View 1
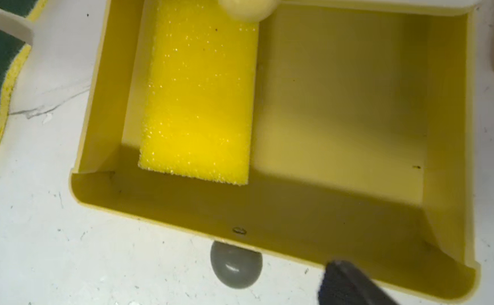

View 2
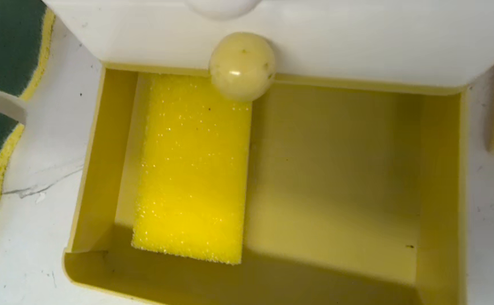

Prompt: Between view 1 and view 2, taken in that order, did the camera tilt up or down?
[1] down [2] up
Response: 2

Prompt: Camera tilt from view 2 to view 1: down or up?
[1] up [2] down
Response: 2

